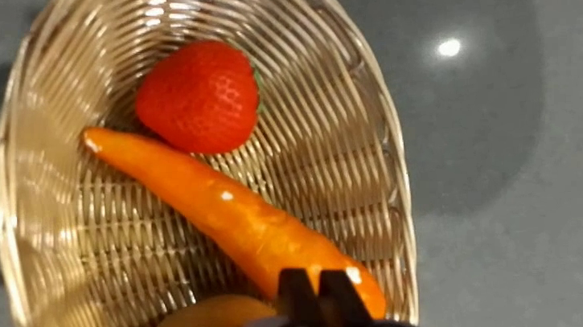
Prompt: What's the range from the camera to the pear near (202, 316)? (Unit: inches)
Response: 8.8

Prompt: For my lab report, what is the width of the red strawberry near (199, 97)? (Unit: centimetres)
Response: 4.7

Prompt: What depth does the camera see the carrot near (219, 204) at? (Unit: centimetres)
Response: 23.2

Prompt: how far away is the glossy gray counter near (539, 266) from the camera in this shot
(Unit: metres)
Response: 0.358

